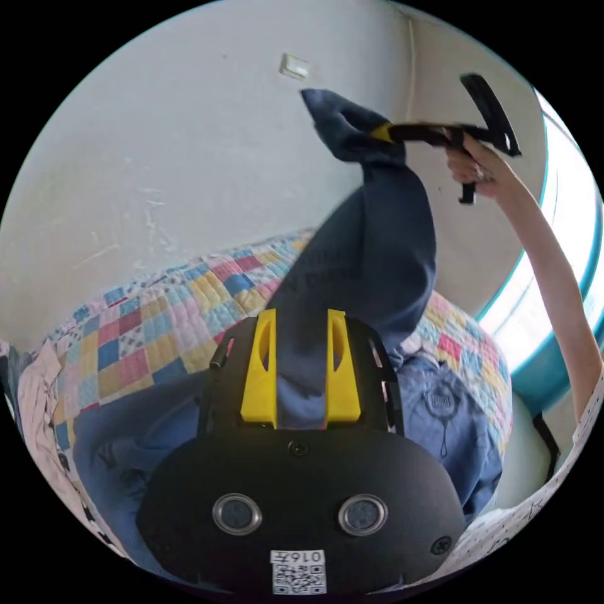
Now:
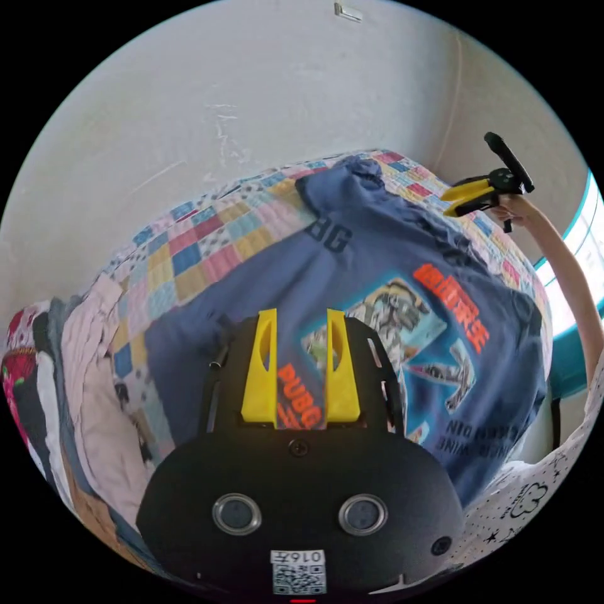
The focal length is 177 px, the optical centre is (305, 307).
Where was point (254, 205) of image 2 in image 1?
[172, 302]
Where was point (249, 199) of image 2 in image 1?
[170, 293]
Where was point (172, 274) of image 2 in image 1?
[96, 367]
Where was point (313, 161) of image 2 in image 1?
[240, 248]
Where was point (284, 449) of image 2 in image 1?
on the gripper
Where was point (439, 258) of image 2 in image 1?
hidden
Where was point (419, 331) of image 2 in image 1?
hidden
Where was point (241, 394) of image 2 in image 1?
on the gripper
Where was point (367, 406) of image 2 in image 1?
on the gripper
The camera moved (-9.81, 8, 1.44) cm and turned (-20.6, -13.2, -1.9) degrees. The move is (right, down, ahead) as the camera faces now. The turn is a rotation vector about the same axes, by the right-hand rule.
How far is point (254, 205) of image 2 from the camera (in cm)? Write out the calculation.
In image 1: (172, 302)
Lens distortion: too large to triangulate
Estimated depth ≈ 33.7 cm
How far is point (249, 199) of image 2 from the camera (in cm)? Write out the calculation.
In image 1: (170, 293)
Lens distortion: too large to triangulate
Estimated depth ≈ 35.1 cm
